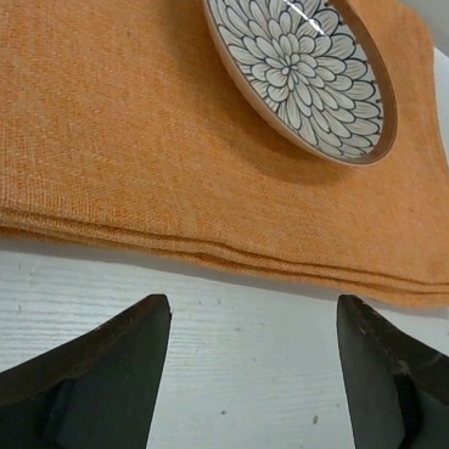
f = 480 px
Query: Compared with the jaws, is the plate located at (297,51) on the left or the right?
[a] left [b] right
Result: b
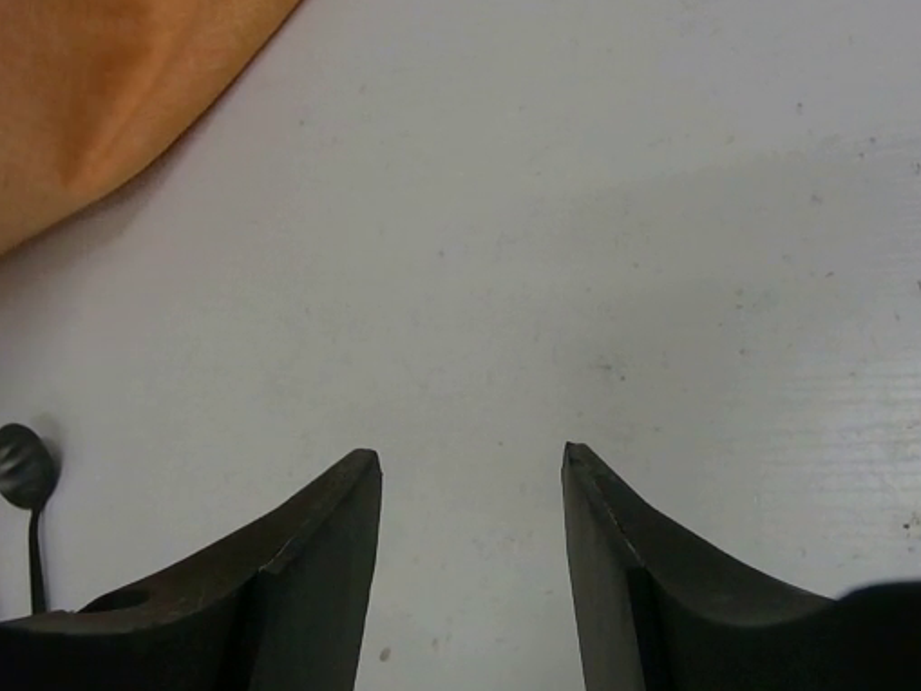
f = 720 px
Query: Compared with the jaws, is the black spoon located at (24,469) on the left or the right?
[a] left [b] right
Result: a
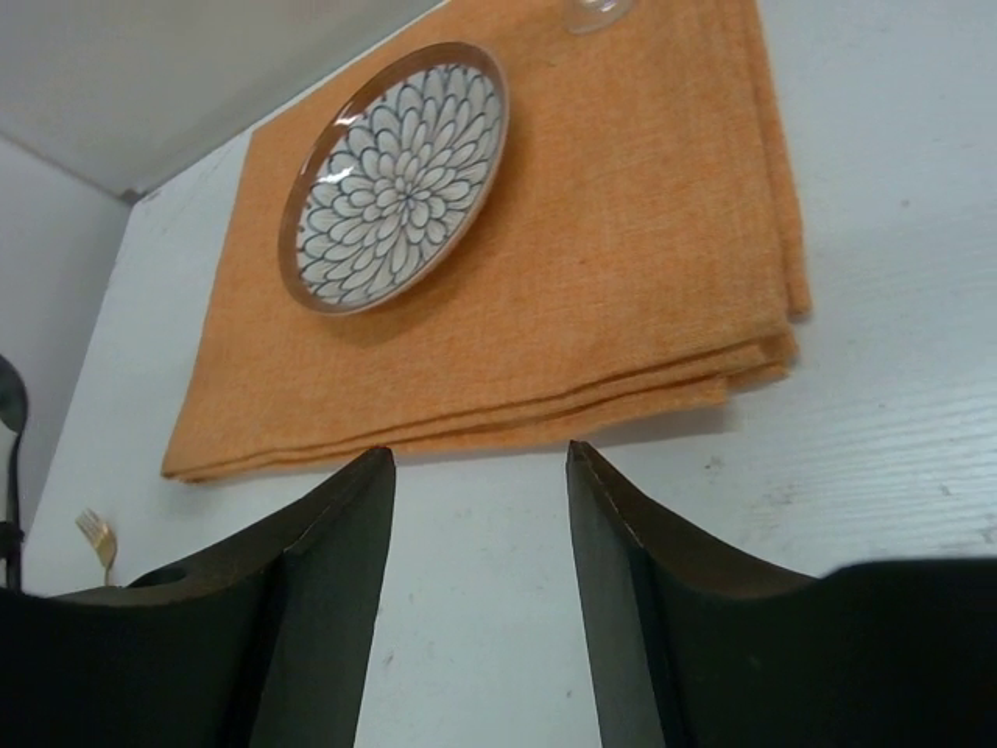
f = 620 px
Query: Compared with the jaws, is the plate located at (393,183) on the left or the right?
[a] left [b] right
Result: a
